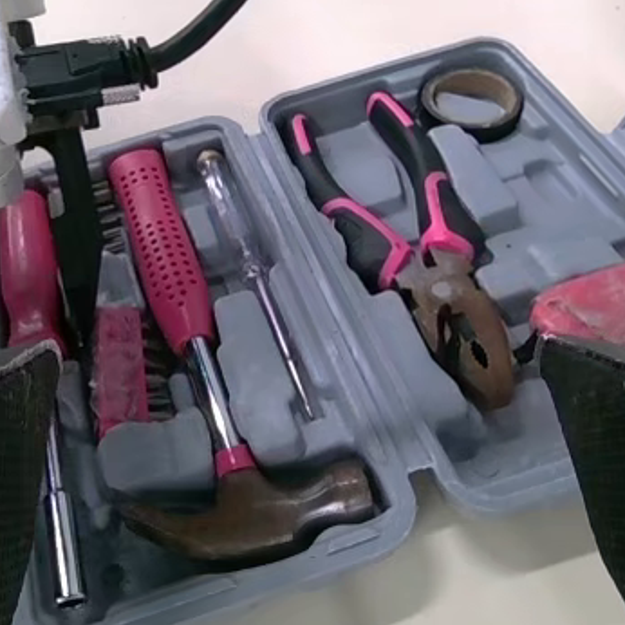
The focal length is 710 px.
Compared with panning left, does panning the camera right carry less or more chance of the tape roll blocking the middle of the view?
more
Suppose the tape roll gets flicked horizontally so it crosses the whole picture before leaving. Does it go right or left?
left
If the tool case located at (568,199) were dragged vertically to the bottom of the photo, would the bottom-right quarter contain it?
yes
